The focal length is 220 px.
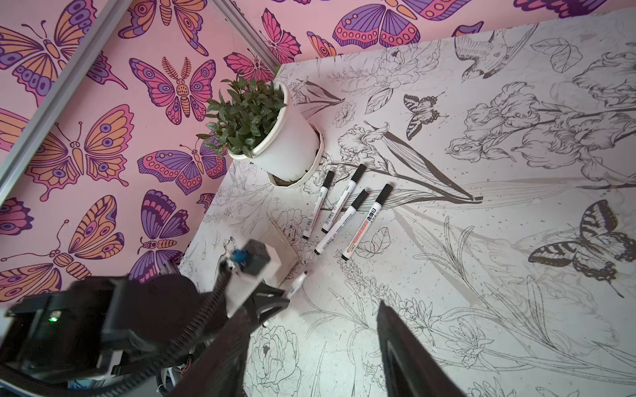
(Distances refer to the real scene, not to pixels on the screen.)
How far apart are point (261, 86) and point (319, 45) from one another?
307mm

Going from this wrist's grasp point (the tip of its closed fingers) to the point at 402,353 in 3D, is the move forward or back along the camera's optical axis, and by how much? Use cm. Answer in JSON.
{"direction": "back", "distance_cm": 2.4}

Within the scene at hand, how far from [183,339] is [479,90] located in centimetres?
49.2

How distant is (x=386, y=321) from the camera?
8.6cm

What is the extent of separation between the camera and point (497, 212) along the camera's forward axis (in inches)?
11.13

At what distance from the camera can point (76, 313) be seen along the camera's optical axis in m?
0.18

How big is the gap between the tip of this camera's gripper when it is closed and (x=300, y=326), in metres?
0.33

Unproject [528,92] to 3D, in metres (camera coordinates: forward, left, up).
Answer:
(0.311, -0.301, 0.131)

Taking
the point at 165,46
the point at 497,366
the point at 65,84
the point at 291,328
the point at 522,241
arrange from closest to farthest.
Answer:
the point at 497,366 → the point at 522,241 → the point at 291,328 → the point at 65,84 → the point at 165,46

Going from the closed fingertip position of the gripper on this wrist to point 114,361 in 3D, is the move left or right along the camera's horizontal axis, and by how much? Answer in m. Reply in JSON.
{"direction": "left", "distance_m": 0.171}

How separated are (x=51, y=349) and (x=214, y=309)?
11.6 cm

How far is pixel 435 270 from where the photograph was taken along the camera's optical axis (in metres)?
0.30

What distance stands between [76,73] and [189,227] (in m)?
0.46

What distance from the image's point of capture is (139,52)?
562mm

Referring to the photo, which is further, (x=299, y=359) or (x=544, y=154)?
(x=299, y=359)

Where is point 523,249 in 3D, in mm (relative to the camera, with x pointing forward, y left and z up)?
(257, -244, -60)

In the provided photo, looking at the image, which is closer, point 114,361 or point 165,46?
point 114,361

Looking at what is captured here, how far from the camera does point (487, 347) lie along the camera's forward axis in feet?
0.81

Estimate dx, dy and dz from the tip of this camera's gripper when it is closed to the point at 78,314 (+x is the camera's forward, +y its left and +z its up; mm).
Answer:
(91, 193, -44)

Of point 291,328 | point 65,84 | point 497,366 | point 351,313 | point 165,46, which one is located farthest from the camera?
point 165,46

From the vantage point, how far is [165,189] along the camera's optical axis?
0.68 meters

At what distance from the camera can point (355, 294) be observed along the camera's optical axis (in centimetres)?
34.9

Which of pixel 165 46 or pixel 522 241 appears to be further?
pixel 165 46

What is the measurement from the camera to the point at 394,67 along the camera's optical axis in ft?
1.53

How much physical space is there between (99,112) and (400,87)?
696 mm

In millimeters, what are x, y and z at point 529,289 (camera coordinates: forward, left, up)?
(244, -237, -98)

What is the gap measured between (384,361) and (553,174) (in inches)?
12.77
